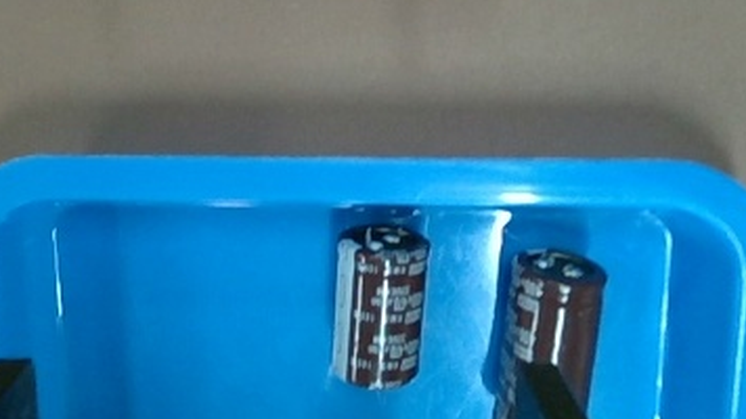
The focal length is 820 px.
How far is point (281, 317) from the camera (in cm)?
29.0
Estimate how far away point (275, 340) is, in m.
0.292
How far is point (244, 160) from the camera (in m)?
0.249
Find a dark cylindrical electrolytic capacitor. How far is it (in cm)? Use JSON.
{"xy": [384, 258], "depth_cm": 25.1}
